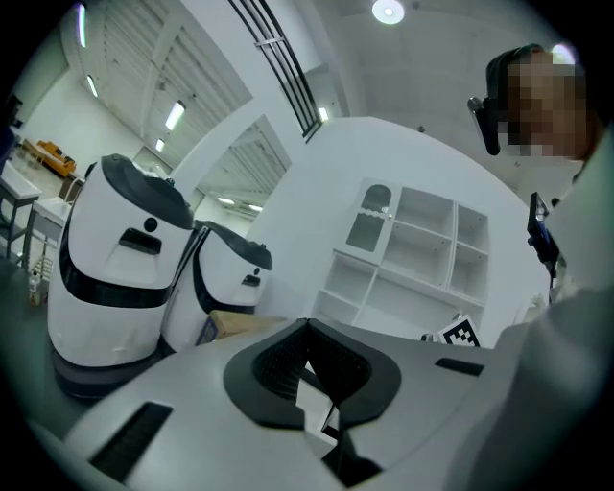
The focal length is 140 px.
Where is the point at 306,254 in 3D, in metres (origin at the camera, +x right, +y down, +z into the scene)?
(0.004, 0.067, 1.244)

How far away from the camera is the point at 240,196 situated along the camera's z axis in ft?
14.047

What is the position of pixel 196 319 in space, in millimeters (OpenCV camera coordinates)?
(-595, 397, 626)

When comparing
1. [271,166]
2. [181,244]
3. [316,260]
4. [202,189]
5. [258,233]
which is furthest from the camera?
[202,189]

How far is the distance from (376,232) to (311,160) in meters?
1.446

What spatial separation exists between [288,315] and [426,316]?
1003mm

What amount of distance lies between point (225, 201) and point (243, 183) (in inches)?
85.22

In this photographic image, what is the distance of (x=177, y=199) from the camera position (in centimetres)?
44.2

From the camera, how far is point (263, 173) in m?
2.780

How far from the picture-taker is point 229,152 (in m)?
2.497

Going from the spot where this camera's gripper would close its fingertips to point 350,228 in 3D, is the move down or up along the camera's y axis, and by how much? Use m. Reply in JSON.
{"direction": "up", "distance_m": 0.170}

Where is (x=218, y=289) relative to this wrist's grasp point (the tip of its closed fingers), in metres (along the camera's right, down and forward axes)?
(-0.490, 0.180, 0.599)

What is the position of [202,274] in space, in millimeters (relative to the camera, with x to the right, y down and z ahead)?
(-574, 156, 701)

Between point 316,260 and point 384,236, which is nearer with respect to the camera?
point 384,236

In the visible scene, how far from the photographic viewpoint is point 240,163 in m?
2.729

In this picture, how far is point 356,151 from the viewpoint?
1.518 meters

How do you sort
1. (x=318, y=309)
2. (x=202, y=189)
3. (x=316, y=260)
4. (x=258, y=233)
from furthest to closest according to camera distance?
(x=202, y=189), (x=258, y=233), (x=316, y=260), (x=318, y=309)

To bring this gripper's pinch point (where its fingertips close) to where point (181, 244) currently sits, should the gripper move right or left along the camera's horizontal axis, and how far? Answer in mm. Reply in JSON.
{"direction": "left", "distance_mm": 567}

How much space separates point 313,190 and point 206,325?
147.5cm

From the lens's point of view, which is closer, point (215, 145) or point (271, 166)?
point (215, 145)

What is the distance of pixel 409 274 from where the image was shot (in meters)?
0.888

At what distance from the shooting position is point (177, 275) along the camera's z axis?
722 mm

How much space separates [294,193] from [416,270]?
142.0 cm

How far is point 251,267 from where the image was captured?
0.859 meters

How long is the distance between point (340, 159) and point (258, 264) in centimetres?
151.4

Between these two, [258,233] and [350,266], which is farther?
[258,233]

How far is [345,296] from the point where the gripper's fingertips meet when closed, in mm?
968
